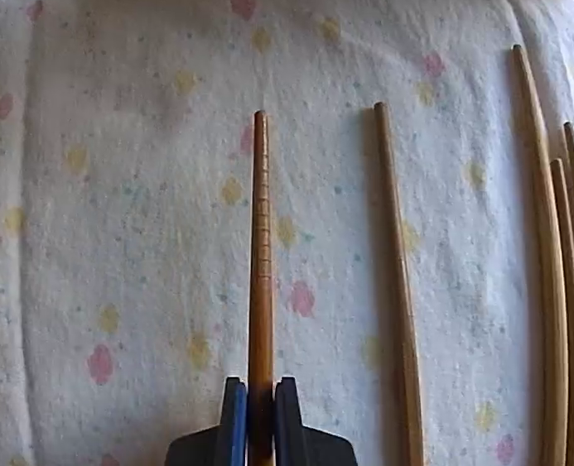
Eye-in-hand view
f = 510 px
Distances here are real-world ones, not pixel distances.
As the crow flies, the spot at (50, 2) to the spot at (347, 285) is 14.4 centimeters.
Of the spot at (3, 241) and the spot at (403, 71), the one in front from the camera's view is the spot at (3, 241).
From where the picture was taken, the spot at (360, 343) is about 14.4 centimeters away.
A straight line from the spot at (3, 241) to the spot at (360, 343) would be 11.3 centimeters long.
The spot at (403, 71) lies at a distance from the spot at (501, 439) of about 12.3 centimeters.
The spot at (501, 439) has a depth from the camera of 14.2 centimeters.
